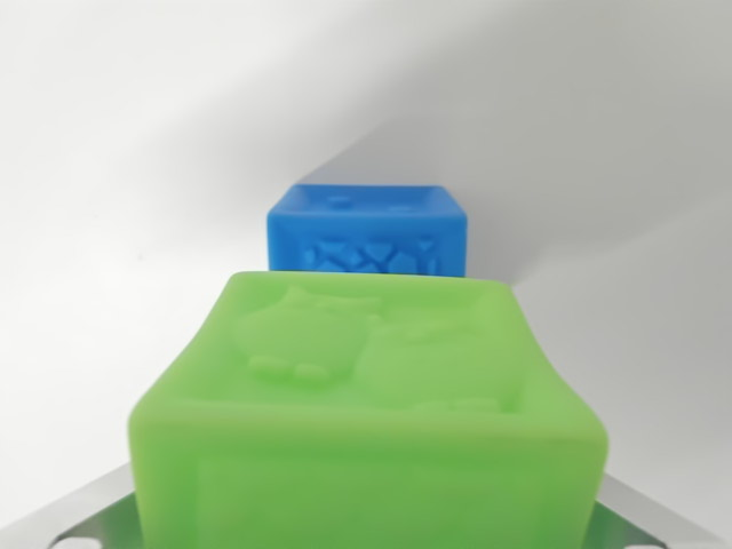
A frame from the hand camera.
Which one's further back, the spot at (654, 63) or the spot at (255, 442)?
The spot at (654, 63) is further away.
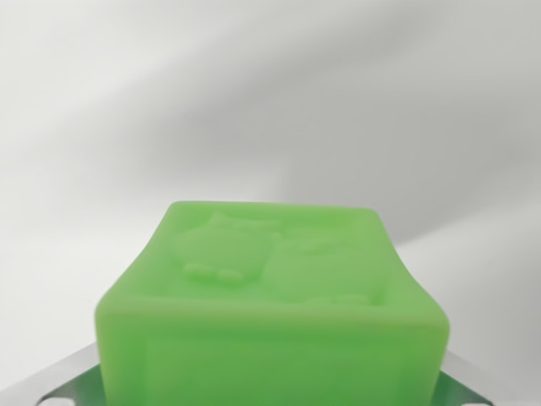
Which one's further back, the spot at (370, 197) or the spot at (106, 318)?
The spot at (370, 197) is further away.
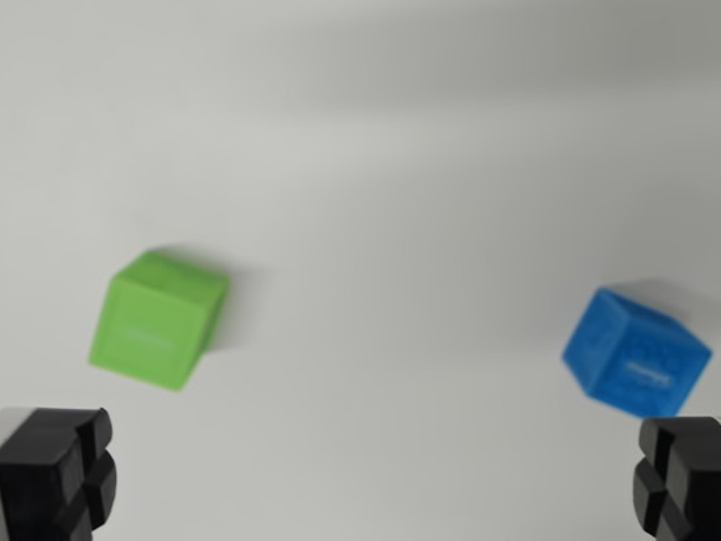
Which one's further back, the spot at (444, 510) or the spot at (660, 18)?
The spot at (444, 510) is further away.
